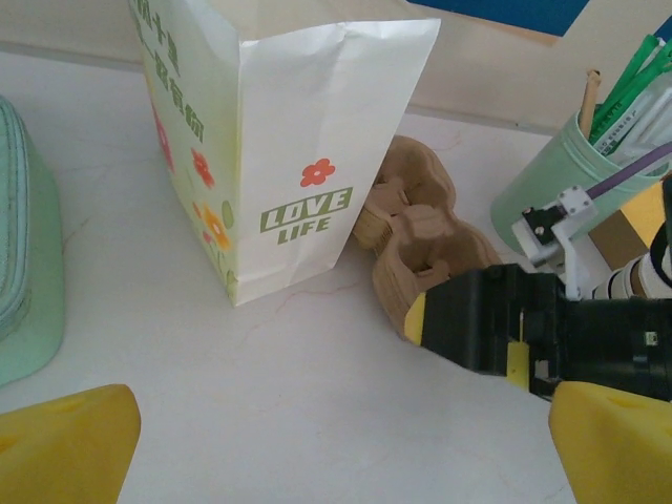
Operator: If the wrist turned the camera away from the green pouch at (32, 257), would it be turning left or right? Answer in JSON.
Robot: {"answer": "right"}
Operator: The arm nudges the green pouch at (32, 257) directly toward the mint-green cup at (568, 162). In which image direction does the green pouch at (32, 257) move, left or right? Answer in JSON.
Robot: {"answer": "right"}
